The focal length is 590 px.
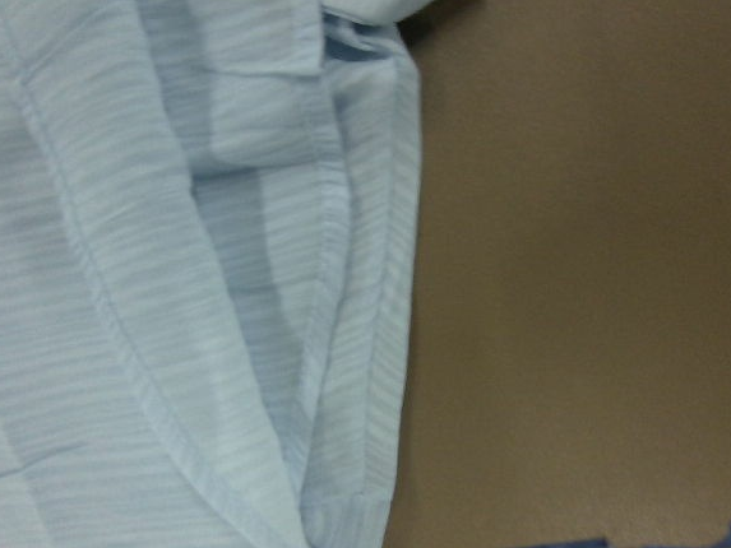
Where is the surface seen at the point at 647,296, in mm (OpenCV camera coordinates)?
(95, 7, 197)

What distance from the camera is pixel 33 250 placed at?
204mm

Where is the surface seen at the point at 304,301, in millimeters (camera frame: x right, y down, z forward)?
(-21, 9, 201)

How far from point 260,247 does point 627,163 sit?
0.125 meters

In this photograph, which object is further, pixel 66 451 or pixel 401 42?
pixel 66 451

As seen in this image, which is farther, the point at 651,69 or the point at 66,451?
the point at 66,451

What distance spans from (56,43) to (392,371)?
0.515ft

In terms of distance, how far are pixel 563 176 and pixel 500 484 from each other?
10.8 centimetres

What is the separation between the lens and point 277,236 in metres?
0.198

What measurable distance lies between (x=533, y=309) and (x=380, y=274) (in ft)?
0.175

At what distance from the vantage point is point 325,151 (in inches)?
7.57

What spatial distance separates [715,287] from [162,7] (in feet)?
0.672

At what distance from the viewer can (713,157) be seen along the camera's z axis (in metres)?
0.191

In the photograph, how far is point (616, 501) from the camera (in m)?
0.204

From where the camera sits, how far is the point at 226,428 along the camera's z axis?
0.661 feet

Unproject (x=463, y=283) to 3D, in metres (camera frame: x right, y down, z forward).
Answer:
(0.033, 0.003, 0.201)

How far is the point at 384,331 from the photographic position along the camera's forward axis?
201 millimetres

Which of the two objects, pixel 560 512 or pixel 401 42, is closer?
pixel 401 42

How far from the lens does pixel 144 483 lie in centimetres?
20.8

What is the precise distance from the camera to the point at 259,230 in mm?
198

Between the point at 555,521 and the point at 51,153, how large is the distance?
8.42 inches
